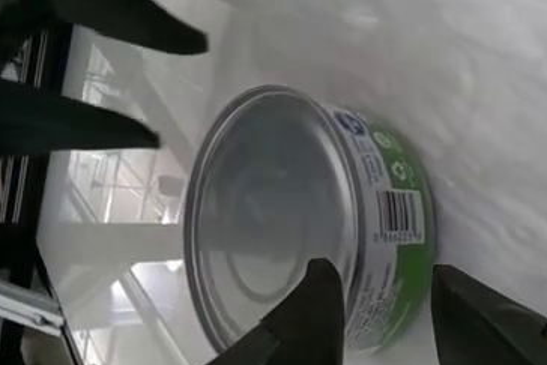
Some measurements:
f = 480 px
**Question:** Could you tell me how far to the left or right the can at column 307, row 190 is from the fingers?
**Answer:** Left by 2.0 centimetres.

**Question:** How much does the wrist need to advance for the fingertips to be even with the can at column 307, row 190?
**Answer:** Roughly 2.1 centimetres.

